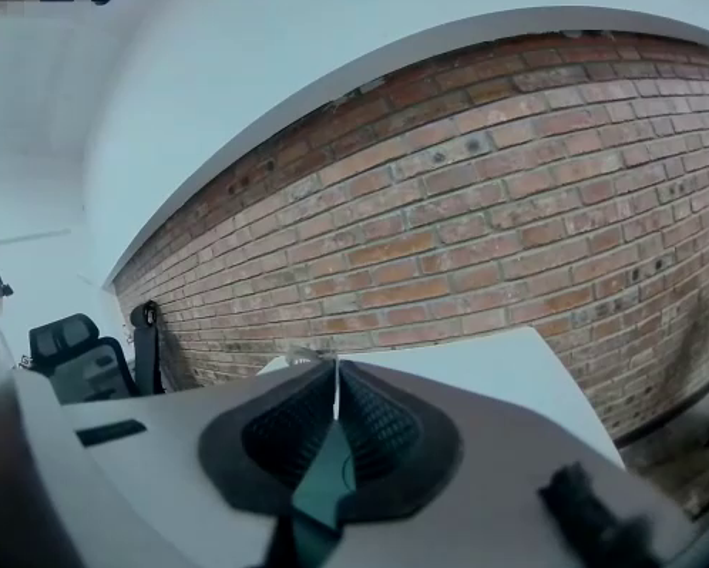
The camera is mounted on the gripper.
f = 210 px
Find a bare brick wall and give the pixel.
(489, 221)

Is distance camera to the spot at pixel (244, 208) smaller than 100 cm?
yes

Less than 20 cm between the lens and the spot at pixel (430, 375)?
no

